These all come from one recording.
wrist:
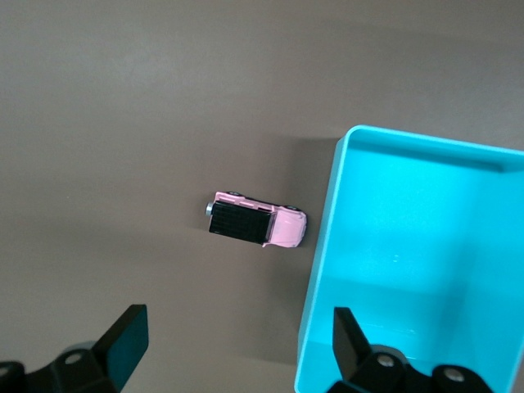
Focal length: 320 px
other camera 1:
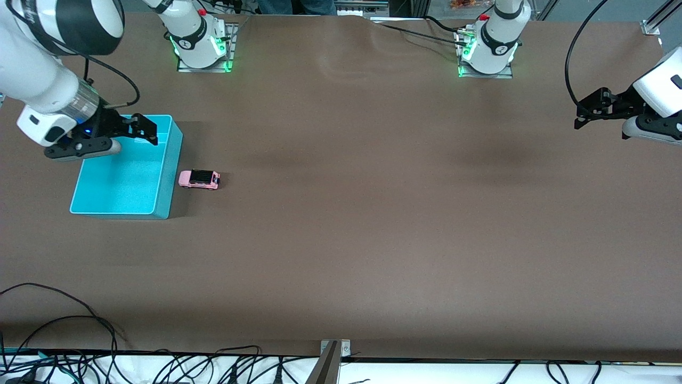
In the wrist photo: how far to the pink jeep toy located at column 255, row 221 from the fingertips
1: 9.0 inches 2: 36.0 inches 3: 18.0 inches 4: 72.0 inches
1
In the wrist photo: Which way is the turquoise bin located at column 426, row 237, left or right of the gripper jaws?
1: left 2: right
2
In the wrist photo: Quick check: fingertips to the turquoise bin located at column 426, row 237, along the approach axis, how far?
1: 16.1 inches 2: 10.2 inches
2
